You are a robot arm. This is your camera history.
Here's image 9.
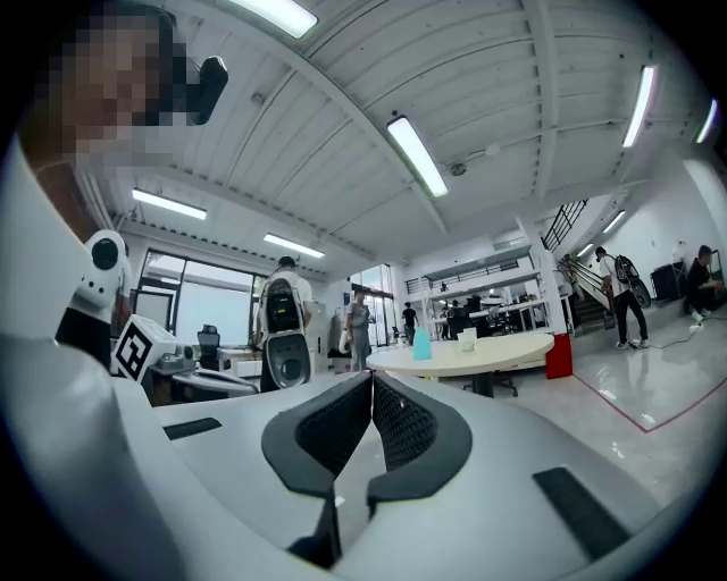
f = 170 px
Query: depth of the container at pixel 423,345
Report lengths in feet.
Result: I'd estimate 2.3 feet.
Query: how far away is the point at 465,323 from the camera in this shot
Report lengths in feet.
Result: Close to 7.0 feet.
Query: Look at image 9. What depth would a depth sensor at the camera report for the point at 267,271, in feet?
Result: Estimated at 13.8 feet.
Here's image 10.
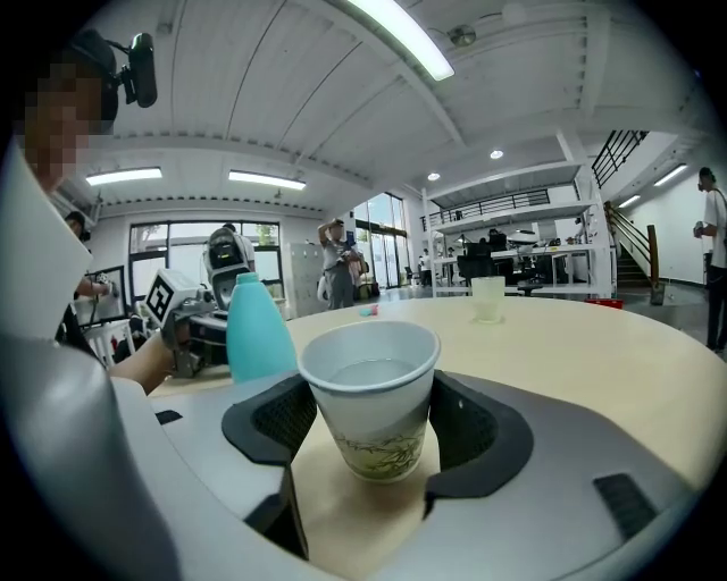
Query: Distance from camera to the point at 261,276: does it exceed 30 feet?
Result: nope
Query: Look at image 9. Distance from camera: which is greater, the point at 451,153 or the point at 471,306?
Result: The point at 471,306, it's more distant.
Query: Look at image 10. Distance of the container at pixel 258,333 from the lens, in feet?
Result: It's roughly 0.5 feet from the lens.
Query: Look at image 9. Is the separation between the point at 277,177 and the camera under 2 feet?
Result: nope
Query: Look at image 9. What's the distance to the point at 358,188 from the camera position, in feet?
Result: I'd estimate 7.5 feet.
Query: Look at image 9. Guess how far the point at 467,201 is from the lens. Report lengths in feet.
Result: About 8.5 feet.
